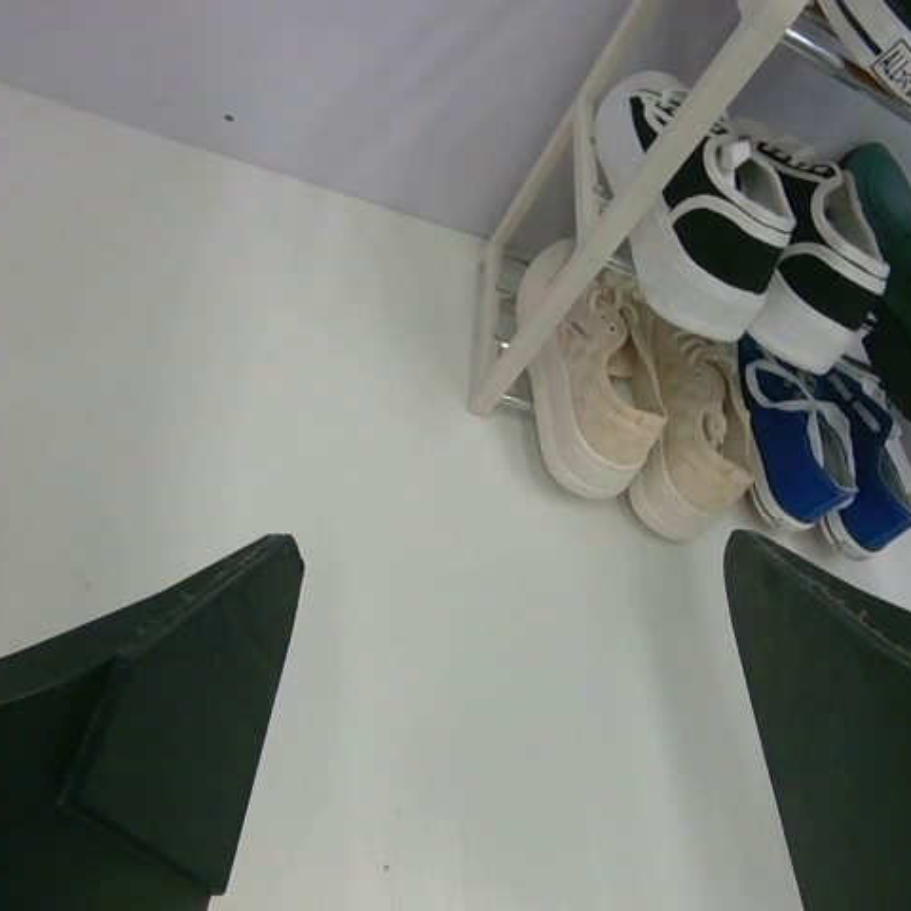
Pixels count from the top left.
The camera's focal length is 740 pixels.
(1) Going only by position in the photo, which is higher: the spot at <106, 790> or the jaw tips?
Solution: the jaw tips
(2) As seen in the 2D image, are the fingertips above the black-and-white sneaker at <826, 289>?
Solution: no
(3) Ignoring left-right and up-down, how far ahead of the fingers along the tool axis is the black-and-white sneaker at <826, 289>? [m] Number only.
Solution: 0.293
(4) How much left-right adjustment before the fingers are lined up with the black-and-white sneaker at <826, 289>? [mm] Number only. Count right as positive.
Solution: +195
